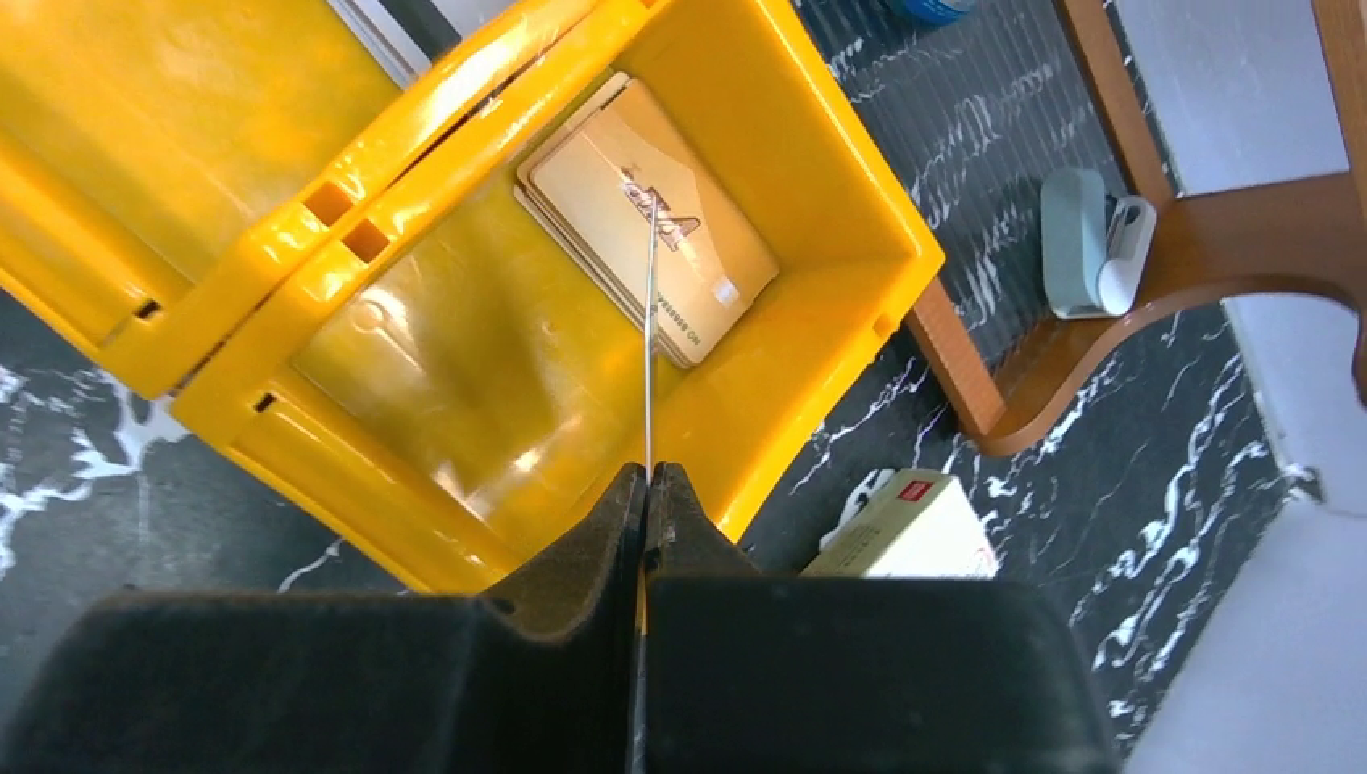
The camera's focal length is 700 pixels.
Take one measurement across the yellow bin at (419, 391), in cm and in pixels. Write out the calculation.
True size ≈ 11.7 cm
Edge pixels: (426, 155), (773, 482)
Size in the image = sqrt((773 - 426)^2 + (482 - 155)^2) = 477 px
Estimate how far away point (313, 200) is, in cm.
13.5
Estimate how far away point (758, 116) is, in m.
0.211
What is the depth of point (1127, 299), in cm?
31.8
